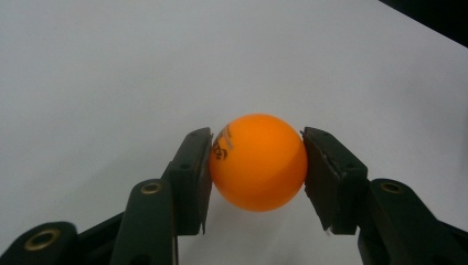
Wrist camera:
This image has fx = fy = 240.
Operator: How broad is the orange ball at (257,154)? Use metres.
Robot: To grasp the orange ball at (257,154), the gripper must open about 0.033 meters.
